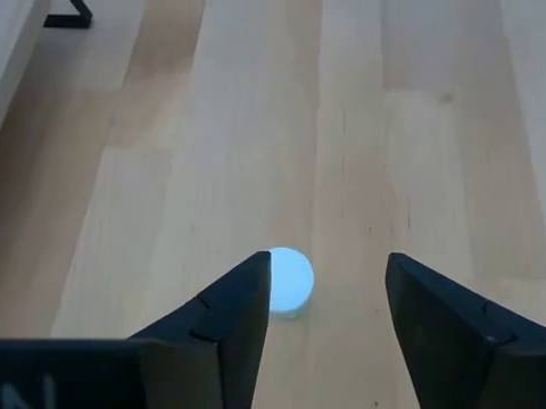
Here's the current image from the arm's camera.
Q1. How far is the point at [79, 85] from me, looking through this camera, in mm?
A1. 272 millimeters

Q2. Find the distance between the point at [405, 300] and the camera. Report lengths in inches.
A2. 3.5 inches

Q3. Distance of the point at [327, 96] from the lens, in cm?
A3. 25.7 centimeters

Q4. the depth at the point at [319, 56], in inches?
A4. 10.7 inches

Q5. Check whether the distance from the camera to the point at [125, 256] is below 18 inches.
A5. Yes

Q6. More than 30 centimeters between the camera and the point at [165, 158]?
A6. No

